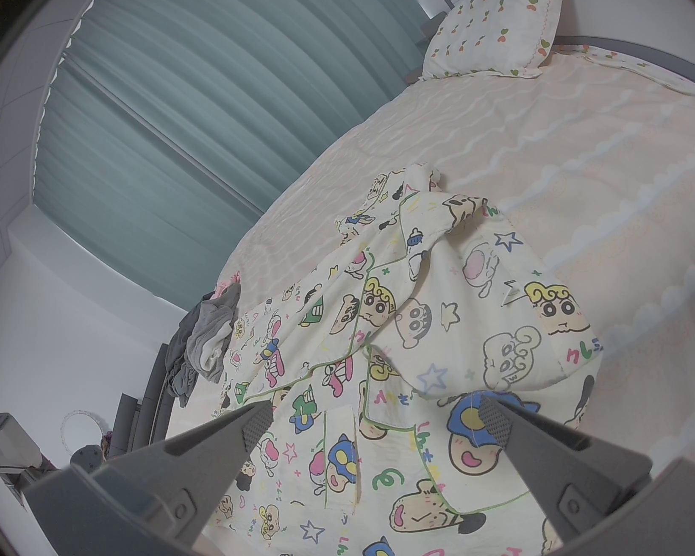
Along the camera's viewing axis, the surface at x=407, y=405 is 5.5 in out.
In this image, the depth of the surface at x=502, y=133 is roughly 9.2 in.
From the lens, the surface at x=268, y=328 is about 14.8 in away.
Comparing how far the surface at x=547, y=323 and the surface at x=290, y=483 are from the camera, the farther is the surface at x=290, y=483.
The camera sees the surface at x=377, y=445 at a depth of 5.4 in.
